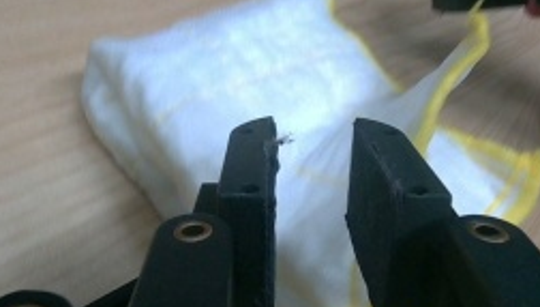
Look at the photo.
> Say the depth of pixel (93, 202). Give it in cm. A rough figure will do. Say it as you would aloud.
Fifteen centimetres
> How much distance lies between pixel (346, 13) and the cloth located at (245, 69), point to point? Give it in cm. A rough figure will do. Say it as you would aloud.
Twelve centimetres
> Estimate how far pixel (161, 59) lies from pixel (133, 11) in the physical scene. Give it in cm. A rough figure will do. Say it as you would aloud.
Seven centimetres
